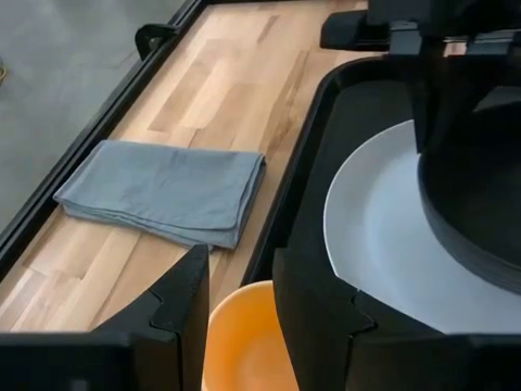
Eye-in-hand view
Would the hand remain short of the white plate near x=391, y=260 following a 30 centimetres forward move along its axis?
No

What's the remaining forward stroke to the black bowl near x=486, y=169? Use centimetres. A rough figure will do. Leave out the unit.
16

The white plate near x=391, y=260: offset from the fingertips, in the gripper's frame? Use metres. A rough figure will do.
0.14 to the right, 0.09 down, 0.16 forward

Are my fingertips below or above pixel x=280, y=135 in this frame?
Below

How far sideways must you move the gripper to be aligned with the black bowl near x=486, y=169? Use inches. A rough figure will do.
8 to the right

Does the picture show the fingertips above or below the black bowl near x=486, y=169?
Below

